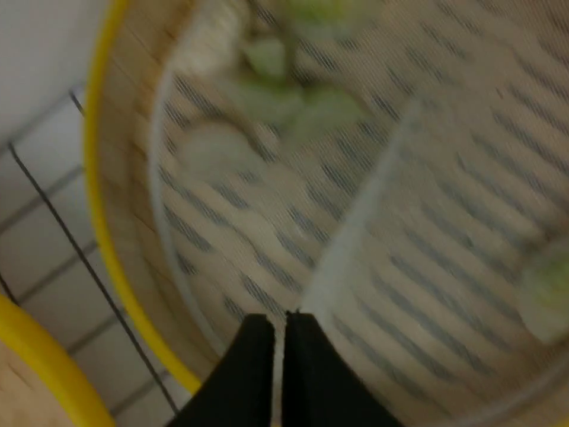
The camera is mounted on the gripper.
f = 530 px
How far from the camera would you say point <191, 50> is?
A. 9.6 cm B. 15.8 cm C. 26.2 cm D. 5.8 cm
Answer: C.
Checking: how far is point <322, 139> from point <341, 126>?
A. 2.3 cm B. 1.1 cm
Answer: B.
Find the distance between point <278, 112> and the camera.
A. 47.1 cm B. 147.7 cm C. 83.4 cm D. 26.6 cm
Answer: D.
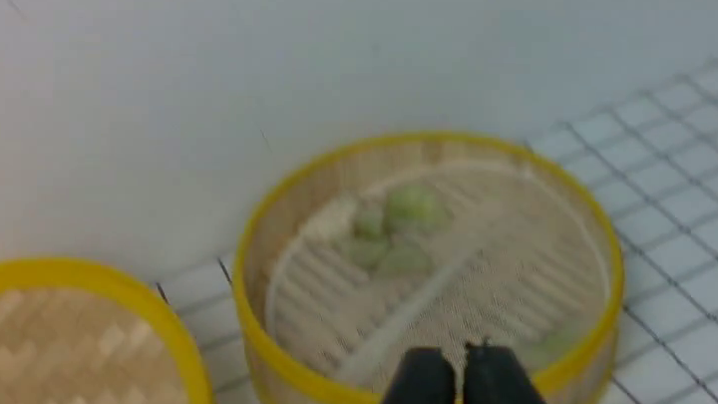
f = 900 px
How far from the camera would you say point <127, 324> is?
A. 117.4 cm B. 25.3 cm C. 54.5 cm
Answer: C.
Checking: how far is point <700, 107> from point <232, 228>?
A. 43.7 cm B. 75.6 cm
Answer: A.
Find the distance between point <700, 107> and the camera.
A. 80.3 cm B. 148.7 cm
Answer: A.
